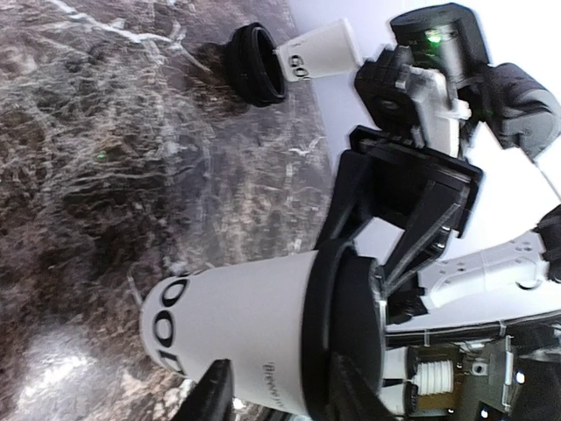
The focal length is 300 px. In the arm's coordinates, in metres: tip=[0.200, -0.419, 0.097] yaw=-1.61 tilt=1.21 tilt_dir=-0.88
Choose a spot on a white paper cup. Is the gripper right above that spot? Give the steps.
White paper cup: pixel (326, 52)
Where the gripper would land: (280, 371)
Offset right in the image ≈ 0.213 m
Offset up in the image ≈ 0.334 m
Image right, in the arm's axes = (cos(yaw), sin(yaw)) = (cos(-1.61), sin(-1.61)) = (-0.039, -0.999)
Image up, in the arm's axes = (-sin(yaw), cos(yaw)) = (0.999, -0.039)
Move = offset right * image right + offset up * image up = 0.213 * (-0.039, -0.999) + 0.334 * (0.999, -0.039) = (0.325, -0.226) m
Goal = tip + move = (0.200, -0.419) + (0.325, -0.226) = (0.525, -0.645) m
Length of the move = sqrt(0.325^2 + (-0.226)^2) = 0.396 m
Lined up (within 0.02 m)? 0.396 >= 0.02, so no
